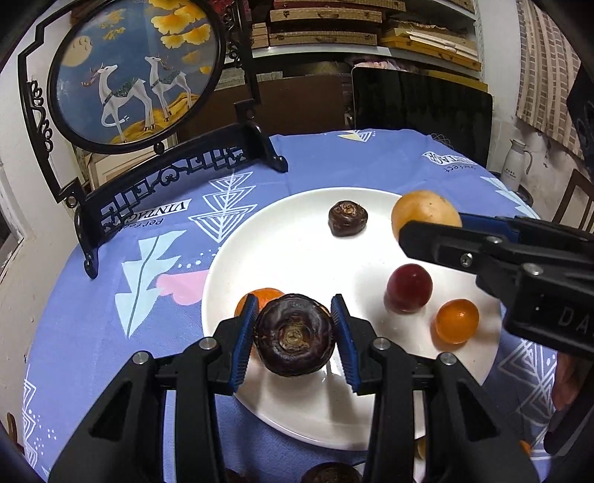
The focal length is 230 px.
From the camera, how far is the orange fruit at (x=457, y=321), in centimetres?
12.7 cm

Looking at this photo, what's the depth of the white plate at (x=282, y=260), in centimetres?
22.5 cm

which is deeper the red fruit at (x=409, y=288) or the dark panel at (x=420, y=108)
the dark panel

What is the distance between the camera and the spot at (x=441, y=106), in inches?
32.9 in

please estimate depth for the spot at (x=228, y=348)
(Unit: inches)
3.0 in

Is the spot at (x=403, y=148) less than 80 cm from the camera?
yes

